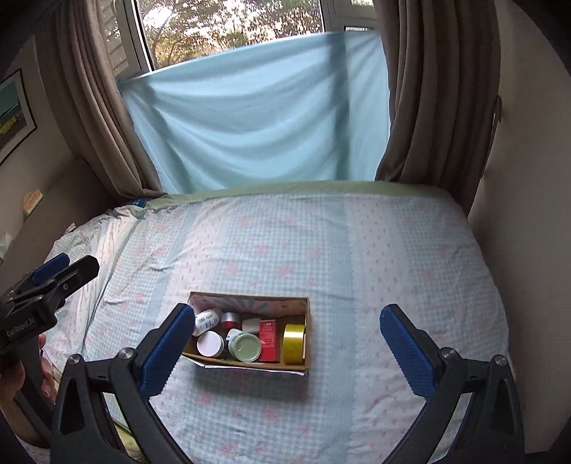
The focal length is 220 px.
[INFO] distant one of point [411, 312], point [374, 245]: point [374, 245]
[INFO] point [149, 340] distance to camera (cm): 8
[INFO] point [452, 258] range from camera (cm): 53
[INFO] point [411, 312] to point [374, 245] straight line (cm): 23
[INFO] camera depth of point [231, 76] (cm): 69
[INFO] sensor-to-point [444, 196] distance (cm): 69
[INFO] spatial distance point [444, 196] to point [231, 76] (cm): 99
